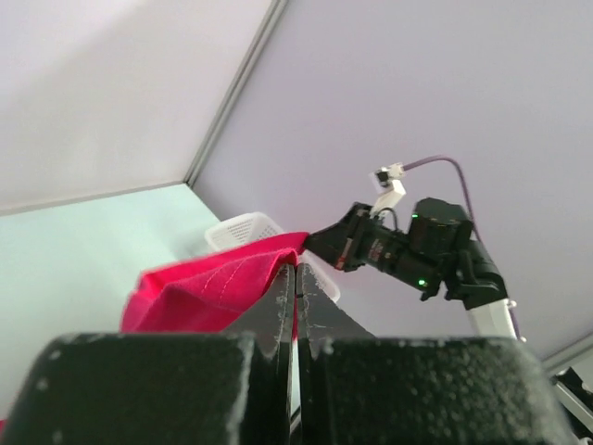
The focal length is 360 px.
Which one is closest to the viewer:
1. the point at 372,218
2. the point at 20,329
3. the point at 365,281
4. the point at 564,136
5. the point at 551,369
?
the point at 372,218

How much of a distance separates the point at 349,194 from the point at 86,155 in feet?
2.08

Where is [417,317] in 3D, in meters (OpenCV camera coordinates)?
(0.304, 0.238, 0.933)

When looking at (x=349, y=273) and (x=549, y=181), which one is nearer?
(x=549, y=181)

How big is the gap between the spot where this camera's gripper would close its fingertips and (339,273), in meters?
0.88

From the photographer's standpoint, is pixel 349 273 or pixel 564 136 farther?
pixel 349 273

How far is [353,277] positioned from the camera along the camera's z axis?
3.278ft

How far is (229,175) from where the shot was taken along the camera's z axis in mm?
1134

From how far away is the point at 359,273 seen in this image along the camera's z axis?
986 mm

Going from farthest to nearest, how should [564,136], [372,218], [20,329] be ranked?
[564,136], [20,329], [372,218]

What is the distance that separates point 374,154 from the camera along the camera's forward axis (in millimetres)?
890

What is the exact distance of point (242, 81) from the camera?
39.88 inches

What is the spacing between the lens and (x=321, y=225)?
3.320ft

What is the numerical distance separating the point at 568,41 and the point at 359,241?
1.865 ft

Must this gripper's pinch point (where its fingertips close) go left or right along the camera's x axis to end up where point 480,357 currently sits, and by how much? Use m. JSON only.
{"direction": "right", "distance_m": 0.018}

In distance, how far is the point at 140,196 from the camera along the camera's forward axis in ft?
3.30

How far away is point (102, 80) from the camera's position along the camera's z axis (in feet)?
2.34

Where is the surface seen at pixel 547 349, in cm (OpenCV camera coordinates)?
(55.1, 27.5, 79.8)

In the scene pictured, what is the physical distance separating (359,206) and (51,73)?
58.7cm

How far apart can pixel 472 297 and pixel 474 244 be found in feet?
0.23

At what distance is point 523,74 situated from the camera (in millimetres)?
704

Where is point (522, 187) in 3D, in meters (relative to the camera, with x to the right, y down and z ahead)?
(0.465, -0.078, 0.750)

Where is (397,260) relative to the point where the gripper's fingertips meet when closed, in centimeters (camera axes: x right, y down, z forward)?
(13.3, 3.0, 33.4)

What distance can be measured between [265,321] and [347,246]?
17.09 inches

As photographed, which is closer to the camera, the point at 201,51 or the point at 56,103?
the point at 56,103

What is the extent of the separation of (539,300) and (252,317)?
0.89 m

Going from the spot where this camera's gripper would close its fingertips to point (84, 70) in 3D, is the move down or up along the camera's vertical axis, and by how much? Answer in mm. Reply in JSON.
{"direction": "up", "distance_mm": 307}
